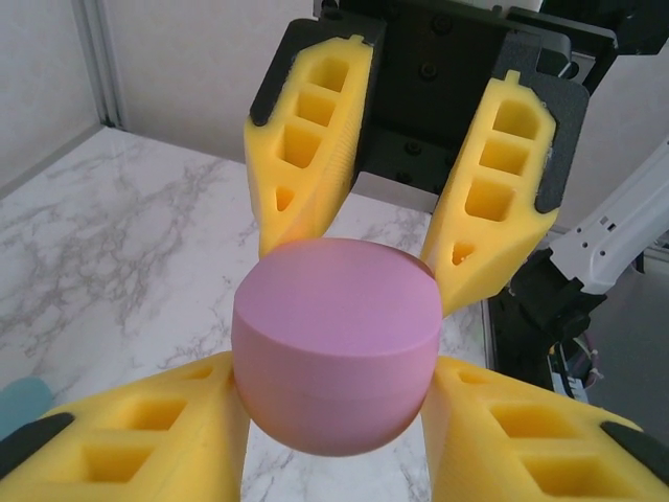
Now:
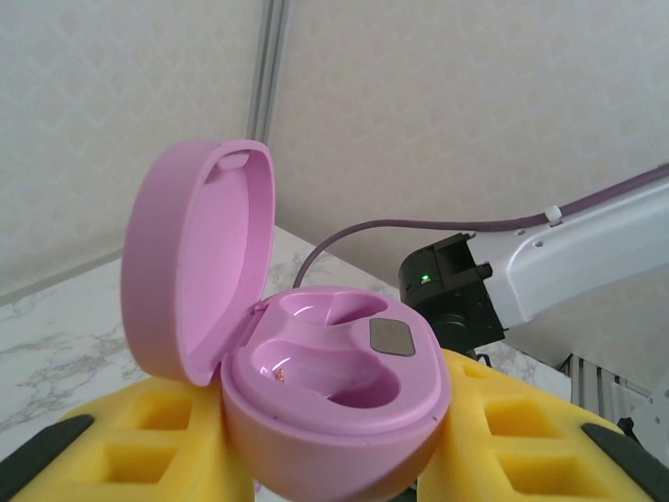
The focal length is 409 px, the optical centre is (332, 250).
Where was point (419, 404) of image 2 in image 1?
moved
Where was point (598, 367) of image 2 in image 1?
hidden
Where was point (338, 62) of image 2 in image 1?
out of view
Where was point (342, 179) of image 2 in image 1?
[214, 70]
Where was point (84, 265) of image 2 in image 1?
out of view
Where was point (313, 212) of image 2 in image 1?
[192, 115]
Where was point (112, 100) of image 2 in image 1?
out of view
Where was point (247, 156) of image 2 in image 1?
moved
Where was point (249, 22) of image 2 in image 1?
out of view
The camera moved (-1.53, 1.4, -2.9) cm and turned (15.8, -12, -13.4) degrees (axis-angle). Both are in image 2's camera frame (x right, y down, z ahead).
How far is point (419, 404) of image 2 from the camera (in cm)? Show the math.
In image 1: it moved, so can't triangulate
Estimated depth ≈ 5.9 cm
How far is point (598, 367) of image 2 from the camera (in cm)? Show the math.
In image 1: hidden, so can't triangulate
Estimated depth ≈ 70.3 cm
